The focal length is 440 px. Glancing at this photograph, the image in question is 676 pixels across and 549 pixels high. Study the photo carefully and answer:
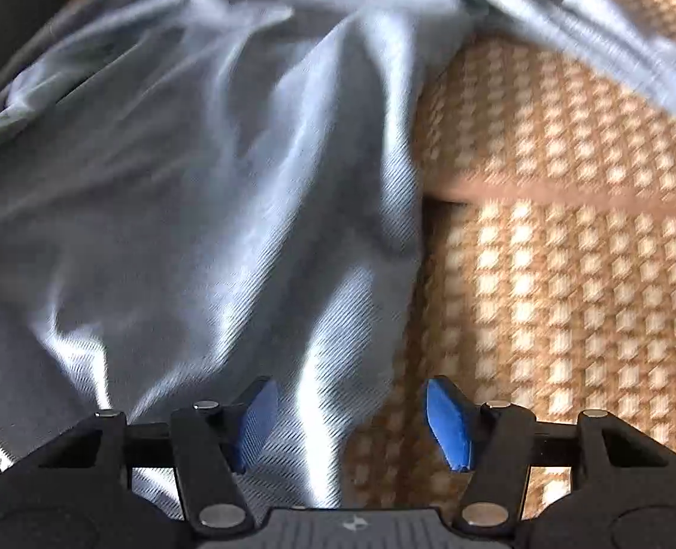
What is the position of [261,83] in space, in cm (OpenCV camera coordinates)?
(-4.9, -12.3, 26.6)

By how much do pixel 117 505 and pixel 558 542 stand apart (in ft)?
0.204

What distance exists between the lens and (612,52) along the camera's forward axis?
225 millimetres

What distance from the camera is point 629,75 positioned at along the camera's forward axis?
0.223m

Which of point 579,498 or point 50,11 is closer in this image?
point 579,498

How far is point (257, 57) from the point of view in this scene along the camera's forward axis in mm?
271

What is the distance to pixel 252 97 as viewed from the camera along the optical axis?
0.262m

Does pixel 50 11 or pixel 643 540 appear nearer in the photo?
pixel 643 540

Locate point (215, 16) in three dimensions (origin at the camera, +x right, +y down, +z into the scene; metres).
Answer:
(-0.097, -0.204, 0.301)

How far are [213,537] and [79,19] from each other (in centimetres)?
48.1

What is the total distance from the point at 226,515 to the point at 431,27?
0.281 m

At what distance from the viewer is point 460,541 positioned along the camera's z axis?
0.050 meters

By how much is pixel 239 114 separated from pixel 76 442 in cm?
22.5

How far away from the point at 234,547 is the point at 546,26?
31.8cm

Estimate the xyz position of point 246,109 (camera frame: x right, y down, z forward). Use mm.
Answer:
(-57, -102, 258)

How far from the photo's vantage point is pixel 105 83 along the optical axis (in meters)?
0.286

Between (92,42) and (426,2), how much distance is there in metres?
0.281

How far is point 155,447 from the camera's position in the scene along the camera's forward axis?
0.264ft

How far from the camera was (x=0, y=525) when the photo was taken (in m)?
0.042

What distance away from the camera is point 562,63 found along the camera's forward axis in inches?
9.57

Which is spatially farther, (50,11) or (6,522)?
(50,11)
